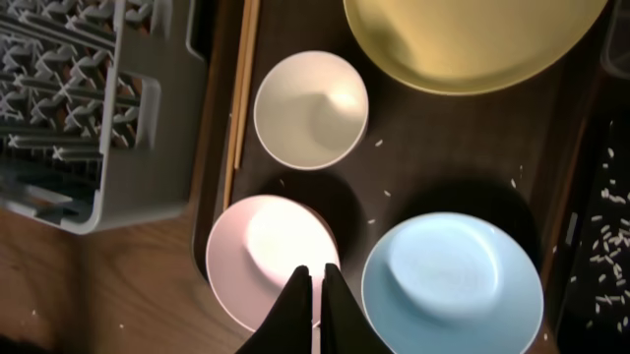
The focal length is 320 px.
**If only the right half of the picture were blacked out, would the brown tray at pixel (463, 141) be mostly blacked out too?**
Yes

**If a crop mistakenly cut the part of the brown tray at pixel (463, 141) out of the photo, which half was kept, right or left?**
Left

